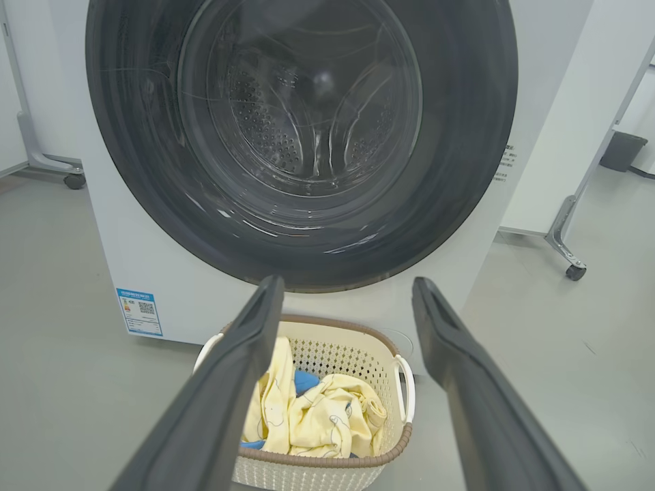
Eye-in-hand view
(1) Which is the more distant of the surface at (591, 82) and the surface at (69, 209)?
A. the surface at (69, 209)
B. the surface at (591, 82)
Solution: A. the surface at (69, 209)
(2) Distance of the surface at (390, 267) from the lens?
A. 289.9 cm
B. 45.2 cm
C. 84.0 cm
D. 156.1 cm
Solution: B. 45.2 cm
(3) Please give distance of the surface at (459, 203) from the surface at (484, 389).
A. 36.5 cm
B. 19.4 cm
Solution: A. 36.5 cm
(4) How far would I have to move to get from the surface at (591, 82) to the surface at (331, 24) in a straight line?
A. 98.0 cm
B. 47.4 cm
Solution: A. 98.0 cm
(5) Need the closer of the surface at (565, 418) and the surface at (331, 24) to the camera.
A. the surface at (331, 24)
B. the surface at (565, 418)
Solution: A. the surface at (331, 24)
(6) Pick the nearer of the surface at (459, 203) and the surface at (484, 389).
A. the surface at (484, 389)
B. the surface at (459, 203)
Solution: A. the surface at (484, 389)
